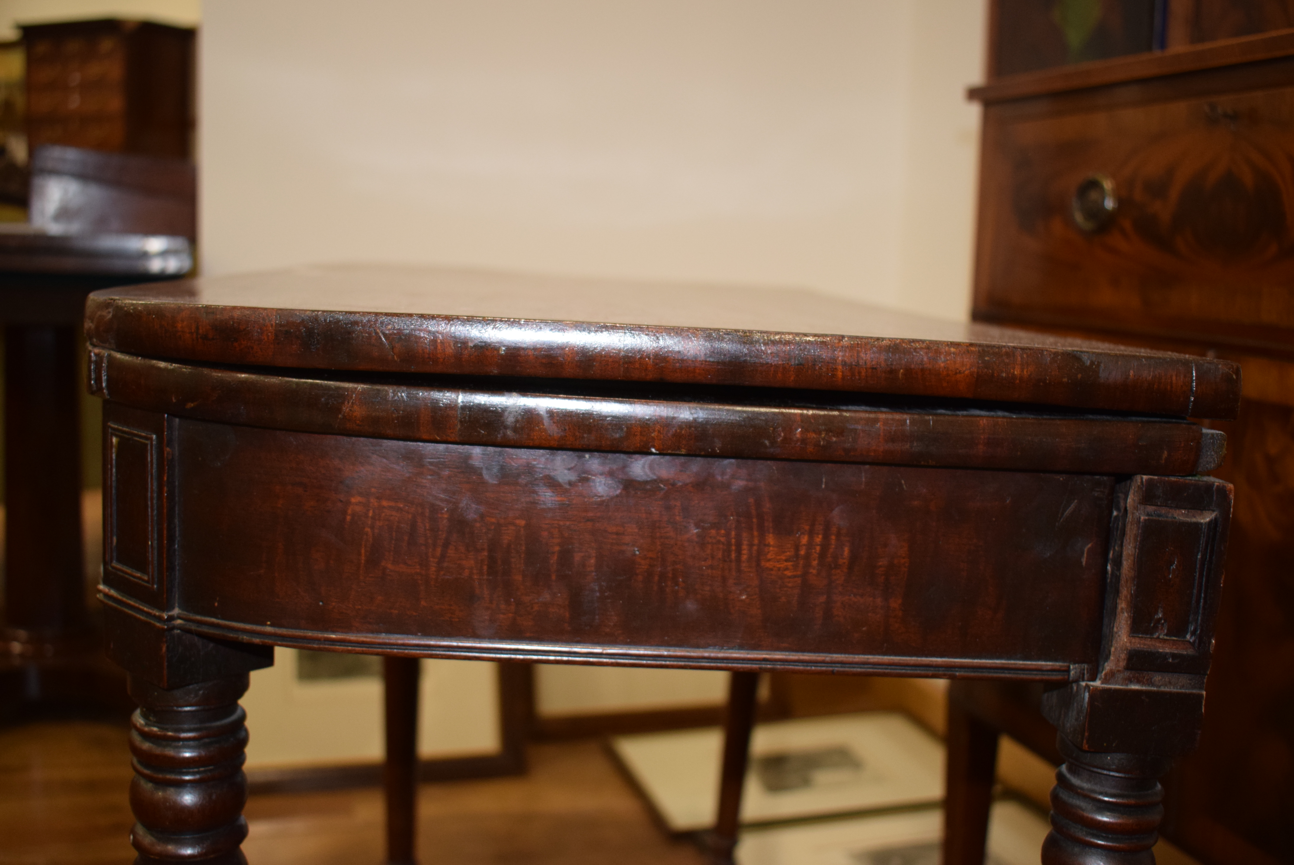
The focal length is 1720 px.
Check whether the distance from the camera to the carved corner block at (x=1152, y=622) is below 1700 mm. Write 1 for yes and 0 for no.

1

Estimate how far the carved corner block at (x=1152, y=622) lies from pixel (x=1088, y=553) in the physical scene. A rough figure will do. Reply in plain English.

The distance is about 36 mm.

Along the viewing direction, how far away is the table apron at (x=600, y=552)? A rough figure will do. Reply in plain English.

The camera is 672 mm from the table apron at (x=600, y=552).

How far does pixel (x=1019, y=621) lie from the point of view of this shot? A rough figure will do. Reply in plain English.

Close to 680 mm.

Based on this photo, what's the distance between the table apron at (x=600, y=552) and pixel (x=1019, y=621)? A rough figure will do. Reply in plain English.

Close to 168 mm.

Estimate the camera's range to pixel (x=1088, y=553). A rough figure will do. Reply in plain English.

Depth: 678 mm.

